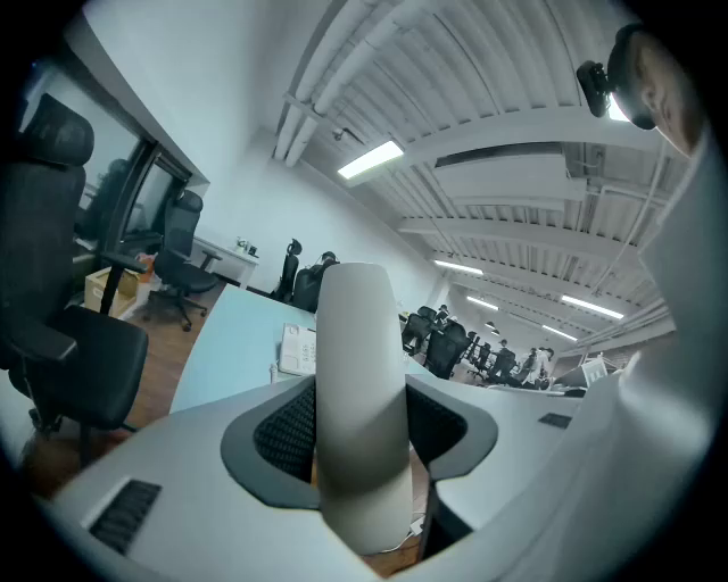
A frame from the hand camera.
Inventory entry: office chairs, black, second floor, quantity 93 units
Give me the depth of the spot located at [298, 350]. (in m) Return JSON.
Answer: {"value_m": 0.51}
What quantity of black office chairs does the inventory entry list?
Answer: The entry lists 93 units.
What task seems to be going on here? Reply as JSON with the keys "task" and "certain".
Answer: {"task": "unclear; the camera is in an office with desks and chairs, and no specific handling task is plain to see", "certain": false}
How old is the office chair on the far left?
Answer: I can't tell the chair's age from the photo.
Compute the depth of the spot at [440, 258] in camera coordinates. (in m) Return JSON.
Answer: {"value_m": 5.03}
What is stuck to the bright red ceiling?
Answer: The ceiling isn't red; it is whitish-grey, with long lights and pipes on it.
